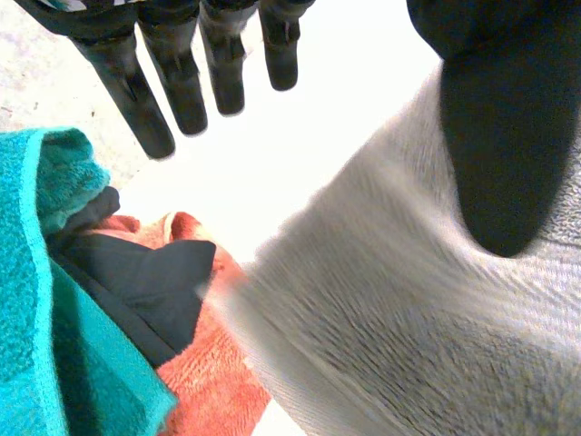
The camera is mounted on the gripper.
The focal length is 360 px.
What's the camera depth reading for the point at <34, 176> in metres? Reply in plain English.

From the lens, the point at <34, 176> is about 0.191 m away.

For this photo, is the orange cloth located at <204, 363> or the dark cloth located at <145, 277> closer to the camera? Reply in plain English.

Of the orange cloth located at <204, 363> and the dark cloth located at <145, 277>, the one in front from the camera's view is the orange cloth.

Which of these is closer to the viewer: the point at <57, 339> or the point at <94, 252>? Reply in plain English.

Between the point at <57, 339> and the point at <94, 252>, the one closer to the camera is the point at <57, 339>.

Which is nearer to the camera, would you say: the point at <250, 92> or the point at <159, 230>? Reply in plain English.

In the comparison between the point at <250, 92> and the point at <159, 230>, the closer to the camera is the point at <159, 230>.

Am I right that the point at <108, 370> is closer to the camera than the point at <313, 36>, or not?

Yes

